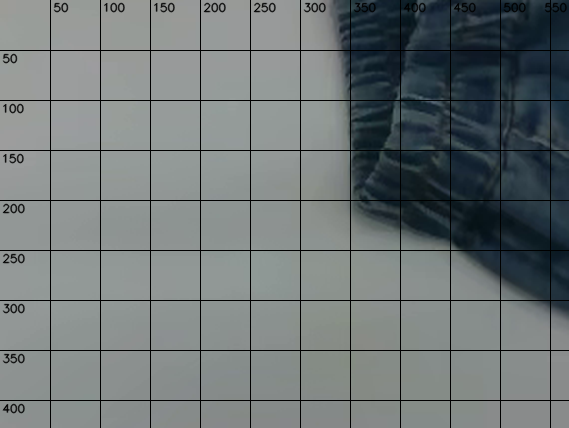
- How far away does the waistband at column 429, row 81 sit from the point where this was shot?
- roughly 45.5 cm
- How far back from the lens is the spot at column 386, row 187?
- roughly 44.3 cm
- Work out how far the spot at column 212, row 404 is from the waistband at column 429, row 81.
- roughly 14.3 cm
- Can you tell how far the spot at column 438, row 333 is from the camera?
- roughly 43.1 cm
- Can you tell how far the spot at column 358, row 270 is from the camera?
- roughly 44.6 cm
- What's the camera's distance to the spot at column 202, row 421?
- roughly 41.2 cm
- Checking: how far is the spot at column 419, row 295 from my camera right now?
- roughly 44.0 cm
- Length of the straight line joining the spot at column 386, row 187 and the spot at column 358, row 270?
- roughly 3.2 cm
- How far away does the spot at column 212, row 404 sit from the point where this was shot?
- roughly 41.6 cm
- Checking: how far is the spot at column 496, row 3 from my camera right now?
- roughly 46.8 cm
